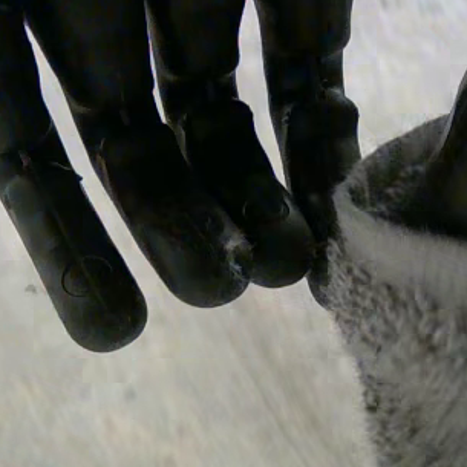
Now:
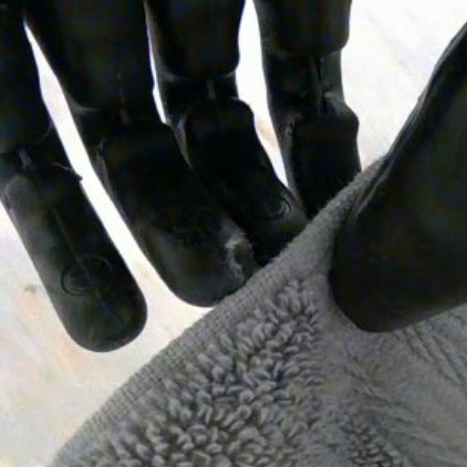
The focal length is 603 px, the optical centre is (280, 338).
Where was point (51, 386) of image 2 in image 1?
out of view
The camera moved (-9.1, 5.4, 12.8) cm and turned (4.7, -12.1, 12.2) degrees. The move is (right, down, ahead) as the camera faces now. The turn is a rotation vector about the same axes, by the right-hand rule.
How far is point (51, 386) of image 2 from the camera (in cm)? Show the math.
Match in image 1: out of view, so can't triangulate
Estimated depth ~ 53.8 cm
